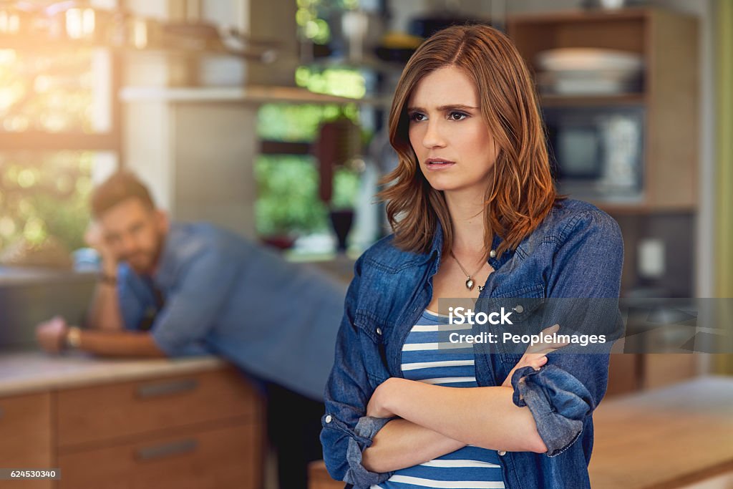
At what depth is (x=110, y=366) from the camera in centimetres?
544

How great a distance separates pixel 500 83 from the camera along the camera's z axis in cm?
248

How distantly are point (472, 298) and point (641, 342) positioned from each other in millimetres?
229

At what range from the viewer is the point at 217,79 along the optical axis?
6.61 metres

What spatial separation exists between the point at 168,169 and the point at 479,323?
429cm

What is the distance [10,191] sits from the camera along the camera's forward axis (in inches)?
258

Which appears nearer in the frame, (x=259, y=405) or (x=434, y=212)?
(x=434, y=212)

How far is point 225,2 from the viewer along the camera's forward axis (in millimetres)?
6810

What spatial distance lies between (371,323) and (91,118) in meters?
4.43

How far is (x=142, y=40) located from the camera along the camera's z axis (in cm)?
530

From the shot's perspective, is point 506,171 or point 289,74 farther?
point 289,74

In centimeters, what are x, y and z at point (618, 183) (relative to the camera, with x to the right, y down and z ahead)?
(102, -25, 789)

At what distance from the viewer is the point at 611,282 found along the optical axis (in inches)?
94.3

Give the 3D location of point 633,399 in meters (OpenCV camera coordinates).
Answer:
(0.62, 0.36, 4.54)

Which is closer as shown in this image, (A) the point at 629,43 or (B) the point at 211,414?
(B) the point at 211,414

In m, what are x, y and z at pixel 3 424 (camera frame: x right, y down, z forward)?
(-0.92, 0.46, 4.95)

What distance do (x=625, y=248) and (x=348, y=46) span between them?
73.0 inches

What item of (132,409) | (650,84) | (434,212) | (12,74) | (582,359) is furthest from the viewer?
(650,84)

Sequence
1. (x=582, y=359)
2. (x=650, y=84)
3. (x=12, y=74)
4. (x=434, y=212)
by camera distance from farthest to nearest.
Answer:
(x=650, y=84)
(x=12, y=74)
(x=434, y=212)
(x=582, y=359)

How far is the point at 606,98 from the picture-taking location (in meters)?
7.85

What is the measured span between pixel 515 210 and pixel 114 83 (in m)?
4.55

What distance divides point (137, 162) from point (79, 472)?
1882 millimetres

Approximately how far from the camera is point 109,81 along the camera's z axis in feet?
22.6
